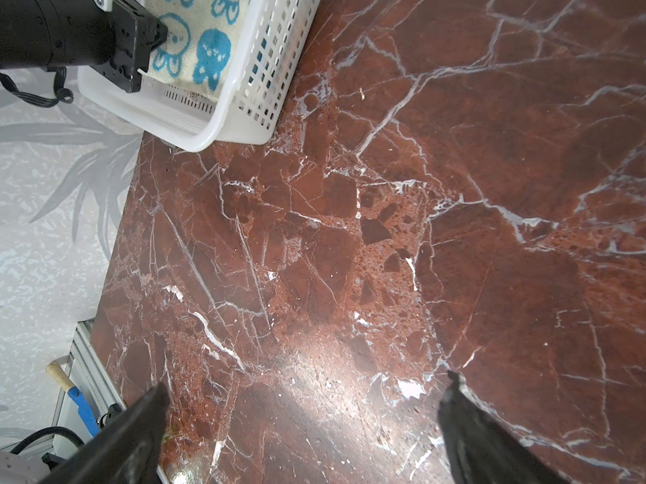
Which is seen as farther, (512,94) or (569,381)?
(512,94)

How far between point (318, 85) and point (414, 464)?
0.348m

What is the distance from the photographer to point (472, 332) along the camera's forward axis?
0.220 metres

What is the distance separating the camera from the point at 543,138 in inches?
8.19

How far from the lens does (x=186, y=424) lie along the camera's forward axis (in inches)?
14.51

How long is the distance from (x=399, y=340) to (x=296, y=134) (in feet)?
0.744

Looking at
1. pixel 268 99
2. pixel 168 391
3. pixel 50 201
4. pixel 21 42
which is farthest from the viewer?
pixel 50 201

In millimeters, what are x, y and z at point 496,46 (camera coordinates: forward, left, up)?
(224, -132, 141)

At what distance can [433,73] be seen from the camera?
0.244 metres

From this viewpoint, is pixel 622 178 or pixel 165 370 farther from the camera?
pixel 165 370

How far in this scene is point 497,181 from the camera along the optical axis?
0.219 meters

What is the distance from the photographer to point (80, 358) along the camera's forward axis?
54.0 cm

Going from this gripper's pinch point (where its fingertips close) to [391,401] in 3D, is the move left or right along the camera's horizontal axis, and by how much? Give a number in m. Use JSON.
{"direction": "right", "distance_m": 0.068}

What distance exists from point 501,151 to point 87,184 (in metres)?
0.638

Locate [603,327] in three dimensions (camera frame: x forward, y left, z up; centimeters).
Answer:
(18.9, -17.5, -5.0)

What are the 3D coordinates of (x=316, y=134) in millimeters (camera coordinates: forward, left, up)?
(296, 9, 108)

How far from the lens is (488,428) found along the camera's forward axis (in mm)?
75

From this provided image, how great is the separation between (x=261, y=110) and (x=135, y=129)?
395mm

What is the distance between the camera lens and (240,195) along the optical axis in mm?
344

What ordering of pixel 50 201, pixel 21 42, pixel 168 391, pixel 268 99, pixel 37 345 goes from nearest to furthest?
pixel 21 42 → pixel 268 99 → pixel 168 391 → pixel 50 201 → pixel 37 345

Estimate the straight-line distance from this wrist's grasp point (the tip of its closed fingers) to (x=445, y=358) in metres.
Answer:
0.175

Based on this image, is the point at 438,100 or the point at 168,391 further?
the point at 168,391

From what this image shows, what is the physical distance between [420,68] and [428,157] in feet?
0.250

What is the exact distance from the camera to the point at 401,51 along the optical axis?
258mm

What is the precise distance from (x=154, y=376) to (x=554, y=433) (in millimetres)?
482

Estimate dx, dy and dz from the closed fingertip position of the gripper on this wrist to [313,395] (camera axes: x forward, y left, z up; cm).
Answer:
(18.6, 0.2, -9.6)

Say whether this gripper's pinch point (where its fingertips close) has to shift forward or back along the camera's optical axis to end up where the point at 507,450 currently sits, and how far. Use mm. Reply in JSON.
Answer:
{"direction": "back", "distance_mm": 25}
